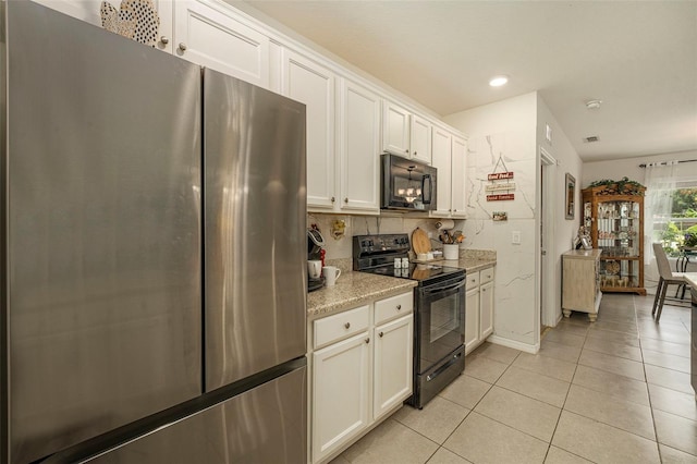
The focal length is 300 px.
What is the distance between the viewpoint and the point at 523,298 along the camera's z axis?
307 centimetres

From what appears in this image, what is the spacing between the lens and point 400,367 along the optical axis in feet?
6.40

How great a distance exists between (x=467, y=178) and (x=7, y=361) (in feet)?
11.9

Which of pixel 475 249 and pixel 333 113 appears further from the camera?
pixel 475 249

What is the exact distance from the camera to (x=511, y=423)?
1.97 meters

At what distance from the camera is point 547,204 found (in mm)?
3684

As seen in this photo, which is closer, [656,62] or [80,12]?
[80,12]

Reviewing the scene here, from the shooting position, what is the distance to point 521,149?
305 cm

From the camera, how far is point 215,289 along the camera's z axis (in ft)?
3.13

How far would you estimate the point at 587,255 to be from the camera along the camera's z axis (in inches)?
164

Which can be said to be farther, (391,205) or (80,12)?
(391,205)

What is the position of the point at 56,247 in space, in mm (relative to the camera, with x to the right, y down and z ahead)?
(-686, 37, 695)

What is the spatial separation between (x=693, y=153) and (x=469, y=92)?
18.0 feet

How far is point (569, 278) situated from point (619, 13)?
3.34 meters

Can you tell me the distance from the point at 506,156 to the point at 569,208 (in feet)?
8.02

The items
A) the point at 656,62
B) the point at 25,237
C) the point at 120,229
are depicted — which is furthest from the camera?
the point at 656,62

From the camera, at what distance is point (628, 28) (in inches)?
80.6

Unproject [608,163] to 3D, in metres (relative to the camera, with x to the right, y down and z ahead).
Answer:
(5.39, -1.41, 6.14)

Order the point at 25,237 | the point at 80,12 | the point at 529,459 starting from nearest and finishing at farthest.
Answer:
the point at 25,237
the point at 80,12
the point at 529,459

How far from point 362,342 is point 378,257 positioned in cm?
104

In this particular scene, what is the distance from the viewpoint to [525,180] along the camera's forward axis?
3.03 meters

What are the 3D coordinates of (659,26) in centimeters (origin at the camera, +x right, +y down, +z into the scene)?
(212, -140, 202)

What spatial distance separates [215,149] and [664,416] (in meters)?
3.18
